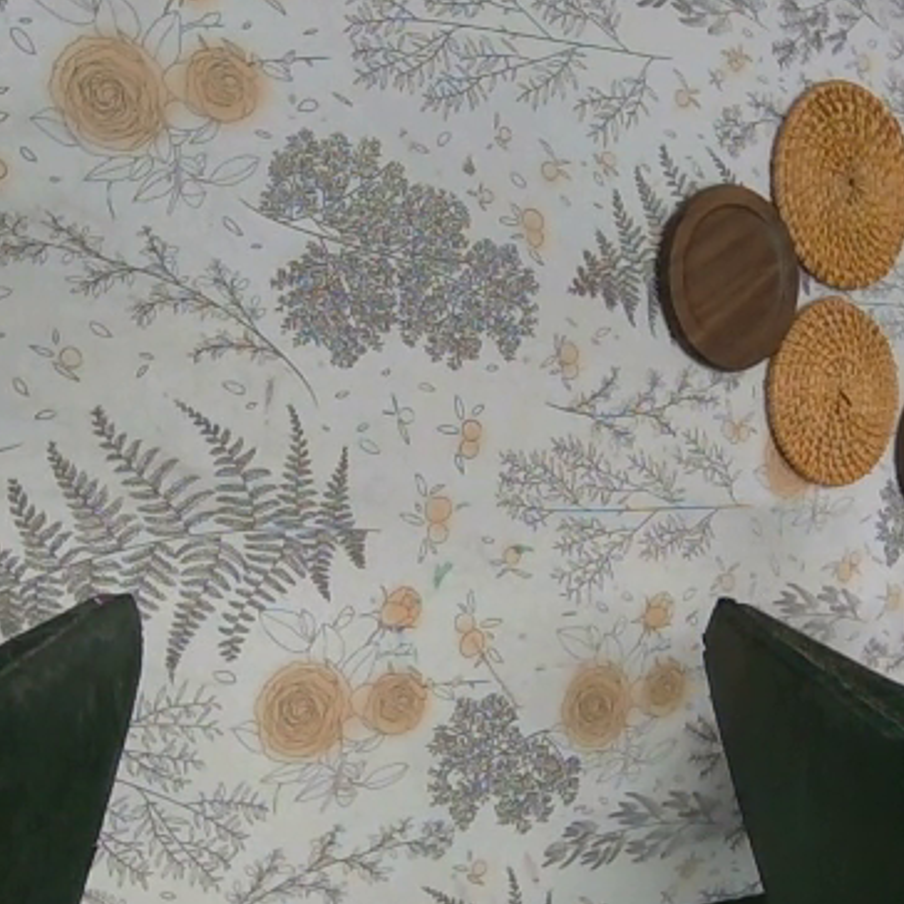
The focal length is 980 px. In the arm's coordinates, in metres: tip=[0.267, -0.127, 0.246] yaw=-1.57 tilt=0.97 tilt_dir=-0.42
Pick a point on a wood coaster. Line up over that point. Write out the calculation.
Wood coaster: at (731, 257)
Going straight down, the gripper lands at: (98, 540)
Gap right in the image ≈ 0.291 m
Gap up in the image ≈ 0.133 m
Image right, in the arm's axes = (cos(yaw), sin(yaw)) = (cos(-1.57), sin(-1.57)) = (0.001, -1.000)
Image up, in the arm's axes = (-sin(yaw), cos(yaw)) = (1.000, 0.001)
Move = gap right * image right + gap up * image up = 0.291 * (0.001, -1.000) + 0.133 * (1.000, 0.001) = (0.133, -0.291) m
Target = tip + move = (0.267, -0.127) + (0.133, -0.291) = (0.400, -0.418) m
Length of the move = sqrt(0.133^2 + (-0.291)^2) = 0.320 m
Lined up before moving (within 0.02 m)? 0.320 >= 0.02, so no
